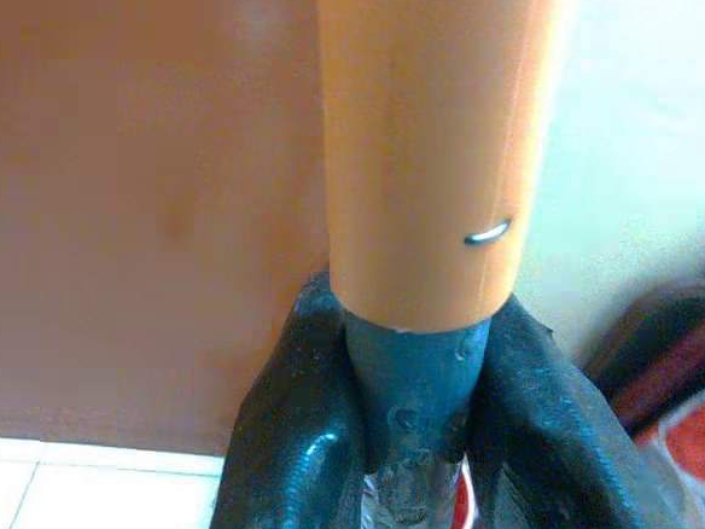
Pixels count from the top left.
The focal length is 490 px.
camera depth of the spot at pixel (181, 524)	84.8 centimeters
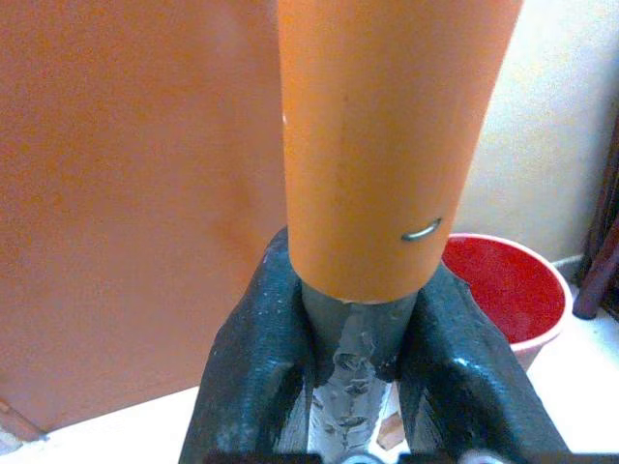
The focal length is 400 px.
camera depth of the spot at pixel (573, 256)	94.4 centimeters
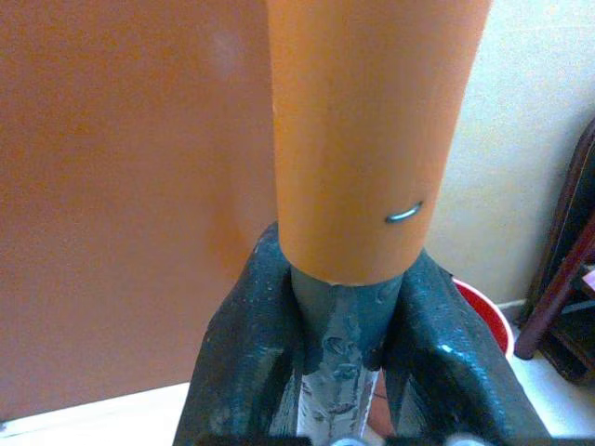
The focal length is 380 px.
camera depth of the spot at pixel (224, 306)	6.8 centimeters
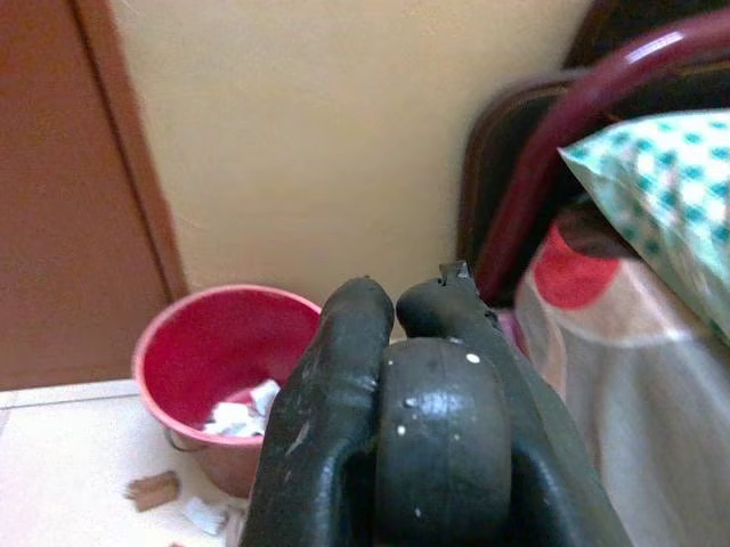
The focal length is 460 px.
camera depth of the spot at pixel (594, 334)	50.4 centimeters
